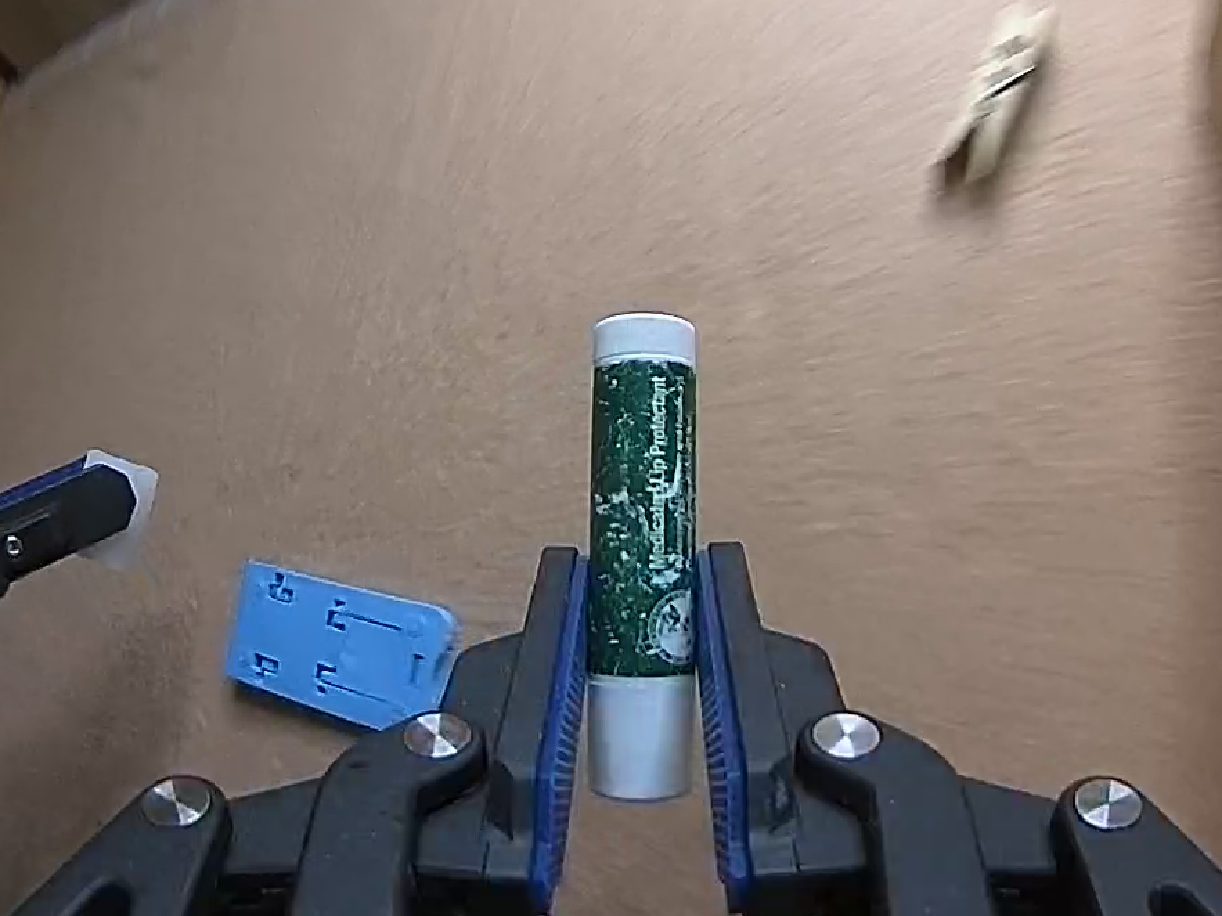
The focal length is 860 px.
(1) How wide must the gripper open to fit around the green lip balm stick?
Solution: Approximately 0.5 in.
